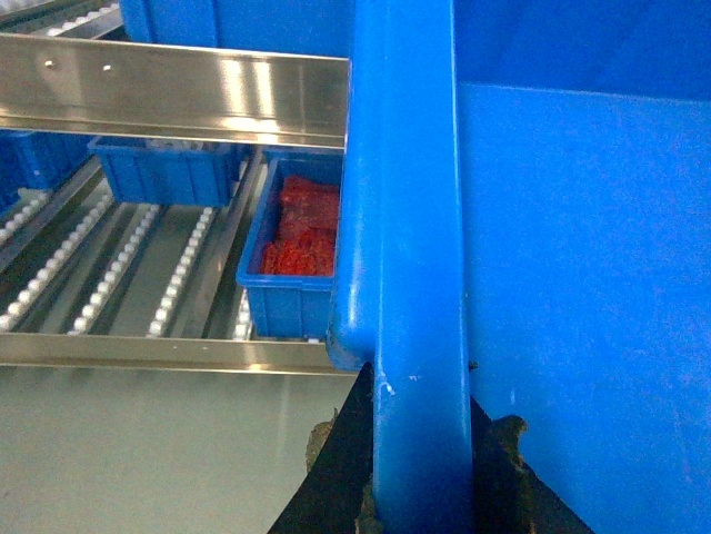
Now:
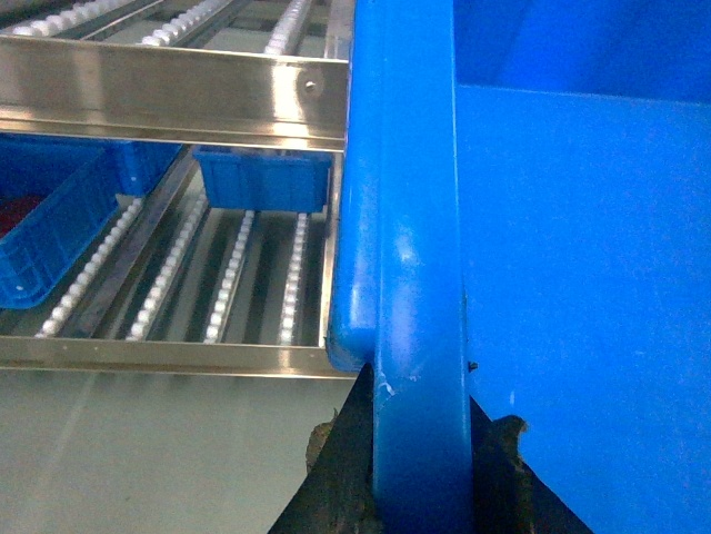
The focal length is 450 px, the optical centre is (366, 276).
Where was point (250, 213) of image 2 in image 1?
[155, 207]
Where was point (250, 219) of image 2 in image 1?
[153, 213]
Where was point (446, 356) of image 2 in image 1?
on the gripper
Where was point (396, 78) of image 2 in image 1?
moved
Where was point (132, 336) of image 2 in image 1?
[1, 333]
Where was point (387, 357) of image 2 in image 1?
moved
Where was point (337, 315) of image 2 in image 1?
moved
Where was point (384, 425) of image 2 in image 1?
on the gripper
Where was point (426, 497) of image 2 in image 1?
on the gripper
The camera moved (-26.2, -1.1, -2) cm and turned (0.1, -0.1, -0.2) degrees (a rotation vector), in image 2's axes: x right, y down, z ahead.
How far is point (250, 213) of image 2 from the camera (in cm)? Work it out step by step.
In image 1: (155, 207)
Lens distortion: small
Corrected for the turn = (155, 207) rotated by (-0.1, 0.1, 0.2) degrees = (156, 207)
Shift in x = 156 - 250 = -94 px
Pixels from centre = 156 - 366 = -210 px
Depth = (focal length * move right - pixels from centre * move ahead) / shift = (450 * (-26.2) - (-210) * (-2)) / (-94) = (-11790 - 420) / (-94) = -12210 / (-94) = 129.9 cm
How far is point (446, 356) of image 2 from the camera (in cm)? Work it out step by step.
In image 1: it moves with the camera, so can't triangulate
Depth ~ 7.2 cm
